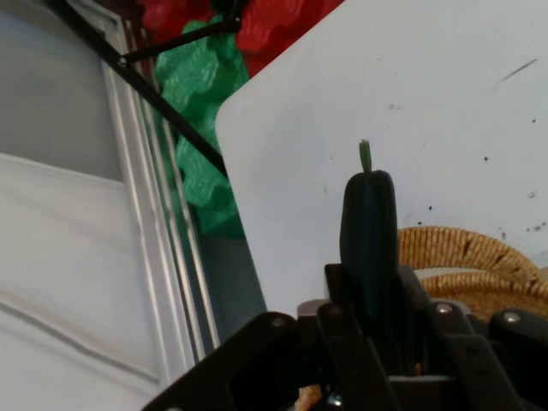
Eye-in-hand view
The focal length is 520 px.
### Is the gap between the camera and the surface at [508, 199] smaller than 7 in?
Nope

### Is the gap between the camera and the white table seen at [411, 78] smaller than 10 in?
Nope

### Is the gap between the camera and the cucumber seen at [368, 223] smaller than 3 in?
Nope

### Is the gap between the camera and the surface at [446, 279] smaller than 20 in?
Yep

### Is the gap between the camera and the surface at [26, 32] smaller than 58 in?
Yep

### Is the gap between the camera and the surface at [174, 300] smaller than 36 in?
Yep

